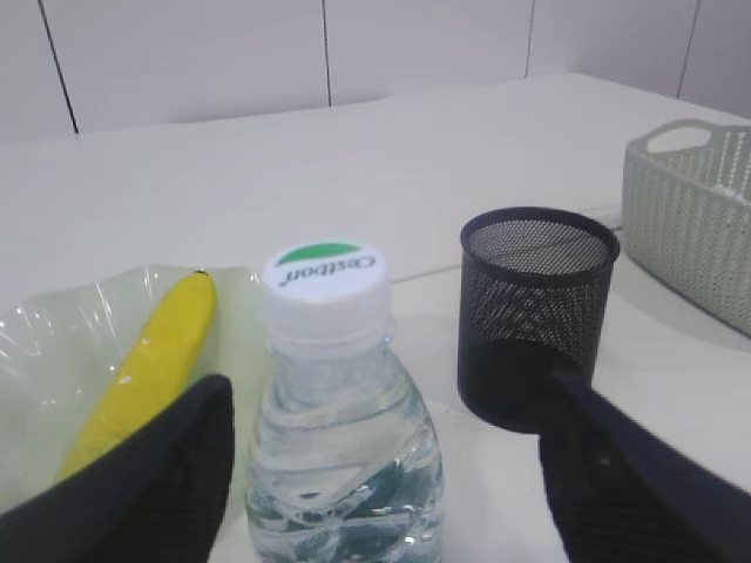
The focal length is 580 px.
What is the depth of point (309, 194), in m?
0.648
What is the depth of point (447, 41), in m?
1.008
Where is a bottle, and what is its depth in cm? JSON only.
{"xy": [347, 475], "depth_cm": 14.7}
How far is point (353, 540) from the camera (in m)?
0.151
